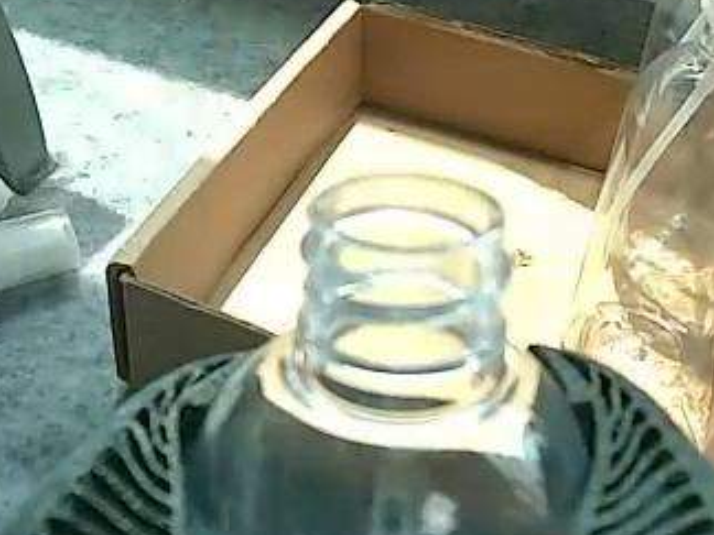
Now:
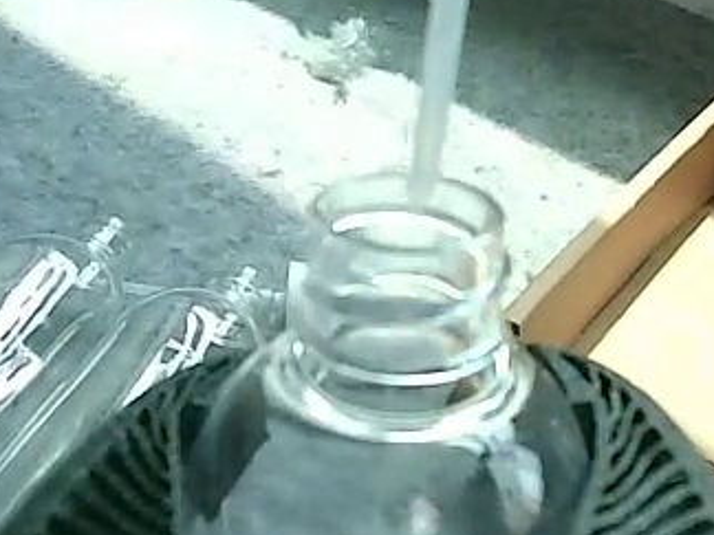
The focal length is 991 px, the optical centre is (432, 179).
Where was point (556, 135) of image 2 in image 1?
[200, 68]
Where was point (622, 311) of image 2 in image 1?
[273, 231]
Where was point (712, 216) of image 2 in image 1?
[361, 122]
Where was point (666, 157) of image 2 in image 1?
[289, 70]
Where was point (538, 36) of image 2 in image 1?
out of view
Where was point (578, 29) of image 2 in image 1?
out of view
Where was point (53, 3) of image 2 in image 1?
out of view
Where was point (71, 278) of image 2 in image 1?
out of view
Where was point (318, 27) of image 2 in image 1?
out of view
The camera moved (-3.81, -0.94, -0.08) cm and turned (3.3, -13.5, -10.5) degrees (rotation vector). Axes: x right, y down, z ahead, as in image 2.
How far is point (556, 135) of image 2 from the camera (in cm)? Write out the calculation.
Same point in image 1: (200, 68)
Lens distortion: small
Without the rotation = (200, 68) rotated by (-3.3, 13.5, 10.5) degrees = (455, 109)
Disparity in x = 455 − 556 = -101 px
Pixels from centre = 455 − 432 = 23 px
Depth = (focal length × move right − pixels from centre × move ahead) ÷ disparity = (991 × (-3.81) − 23 × (-0.08)) ÷ (-101) = (-3775.71 − (-1.84)) ÷ (-101) = -3773.87 ÷ (-101) = 37.4 cm
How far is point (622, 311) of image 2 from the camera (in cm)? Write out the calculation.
Same point in image 1: (273, 231)
Lens distortion: small
Without the rotation = (273, 231) rotated by (-3.3, 13.5, 10.5) degrees = (495, 279)
Disparity in x = 495 − 622 = -127 px
Pixels from centre = 495 − 432 = 63 px
Depth = (focal length × move right − pixels from centre × move ahead) ÷ disparity = (991 × (-3.81) − 63 × (-0.08)) ÷ (-127) = (-3775.71 − (-5.04)) ÷ (-127) = -3770.67 ÷ (-127) = 29.7 cm
